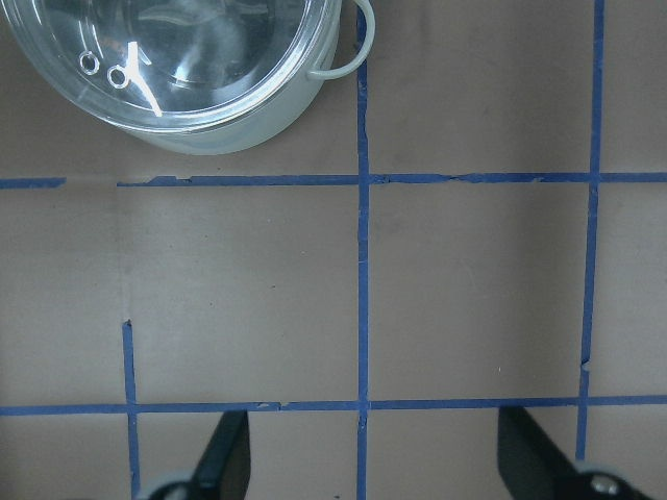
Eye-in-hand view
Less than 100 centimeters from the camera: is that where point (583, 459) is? yes
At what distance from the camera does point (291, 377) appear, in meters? About 0.511 meters.
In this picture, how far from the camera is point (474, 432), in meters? The depth is 0.520 meters.
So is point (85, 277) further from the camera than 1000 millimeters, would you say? no
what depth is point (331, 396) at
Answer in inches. I'd estimate 20.2 inches.
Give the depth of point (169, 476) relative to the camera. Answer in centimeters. The depth is 51.9 centimeters.
